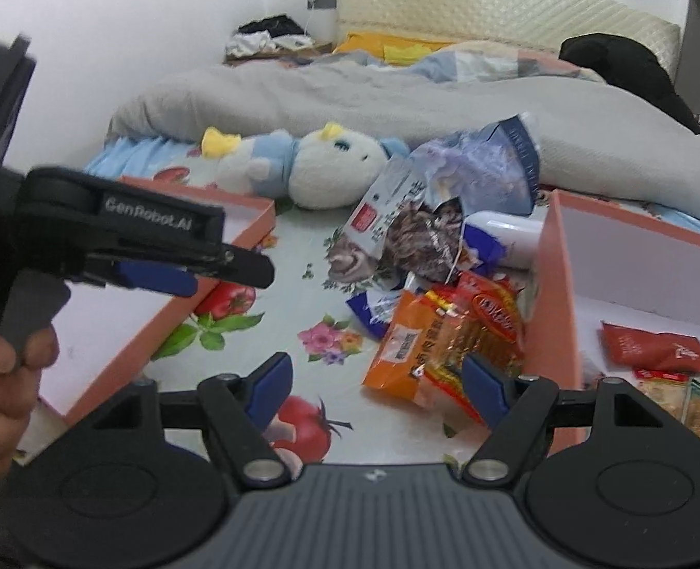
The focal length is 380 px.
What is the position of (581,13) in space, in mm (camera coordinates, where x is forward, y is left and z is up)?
(1231, -1077, 1283)

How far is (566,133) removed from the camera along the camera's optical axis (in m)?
0.570

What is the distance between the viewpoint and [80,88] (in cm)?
92.3

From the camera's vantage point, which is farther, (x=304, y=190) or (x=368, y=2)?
(x=368, y=2)

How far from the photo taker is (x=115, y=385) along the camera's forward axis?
26.4cm

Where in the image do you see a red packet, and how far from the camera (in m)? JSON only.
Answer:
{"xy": [651, 352], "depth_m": 0.285}

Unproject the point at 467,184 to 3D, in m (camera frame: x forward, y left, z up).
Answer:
(0.453, -0.146, 0.124)

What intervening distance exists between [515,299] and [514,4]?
1765mm

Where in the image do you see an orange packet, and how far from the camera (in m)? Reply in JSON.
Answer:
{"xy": [418, 352], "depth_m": 0.293}

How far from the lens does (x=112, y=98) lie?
3.539 feet

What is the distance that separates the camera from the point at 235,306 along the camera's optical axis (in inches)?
14.41

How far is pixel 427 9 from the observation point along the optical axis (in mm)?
1480

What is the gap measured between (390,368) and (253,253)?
146 mm

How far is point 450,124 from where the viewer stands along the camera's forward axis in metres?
0.567

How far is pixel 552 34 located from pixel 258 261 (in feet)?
6.294

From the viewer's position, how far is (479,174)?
44.0cm

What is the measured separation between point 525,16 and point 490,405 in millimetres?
1965

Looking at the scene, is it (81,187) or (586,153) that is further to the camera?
(586,153)

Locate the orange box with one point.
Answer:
[552, 279]

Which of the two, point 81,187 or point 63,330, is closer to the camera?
point 81,187
